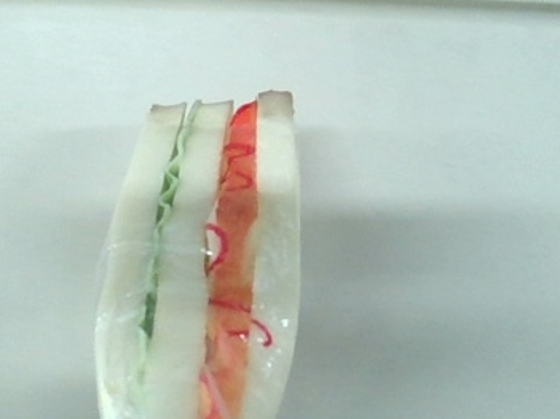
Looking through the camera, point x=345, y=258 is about 10.7 inches away.
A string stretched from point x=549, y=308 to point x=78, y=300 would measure 8.3 inches.
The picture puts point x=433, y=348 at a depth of 11.1 inches.
